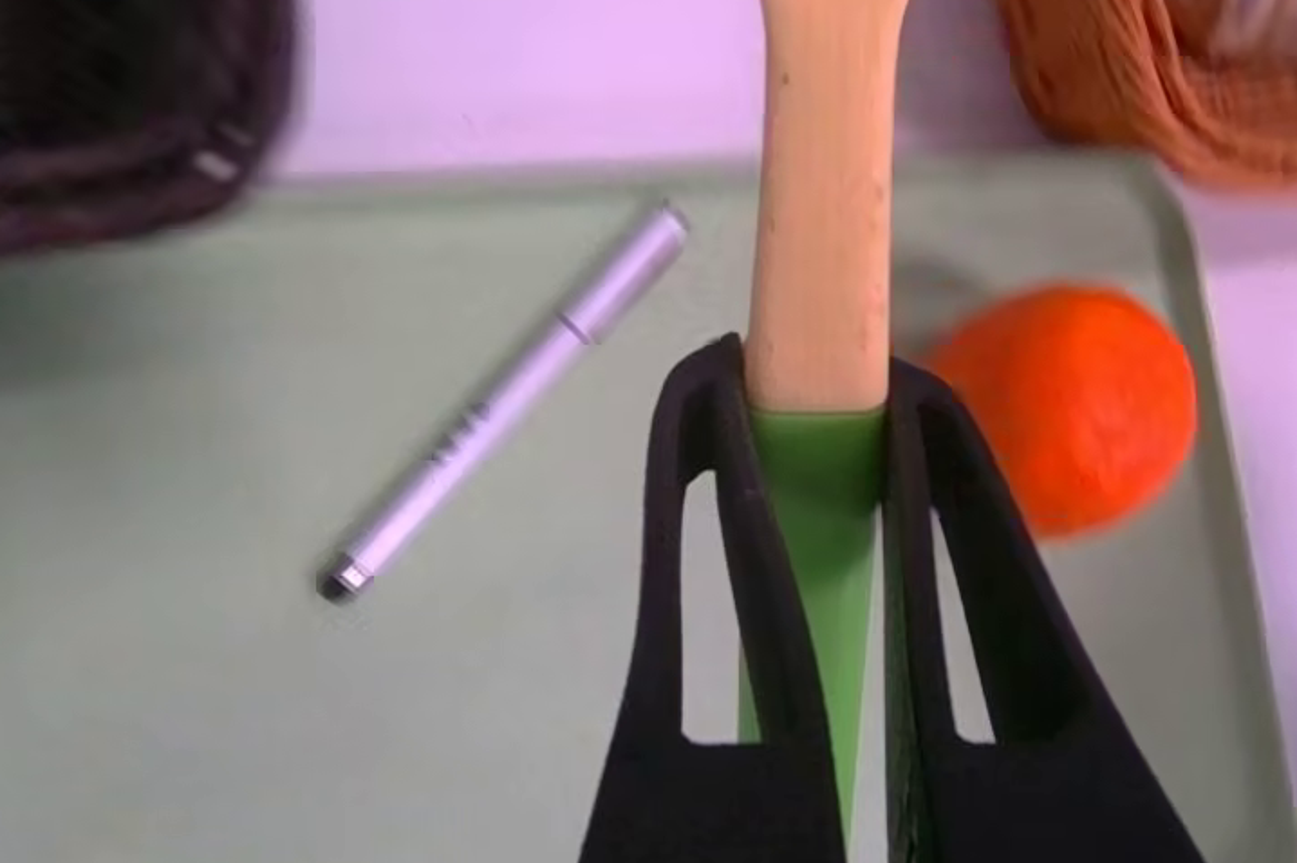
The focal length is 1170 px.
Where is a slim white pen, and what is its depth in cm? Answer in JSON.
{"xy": [636, 260], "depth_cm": 32.4}
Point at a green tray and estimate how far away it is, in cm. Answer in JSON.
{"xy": [251, 784], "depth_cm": 27.9}
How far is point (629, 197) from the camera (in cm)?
33.3
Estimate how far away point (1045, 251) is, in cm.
39.0
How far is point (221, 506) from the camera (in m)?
0.283
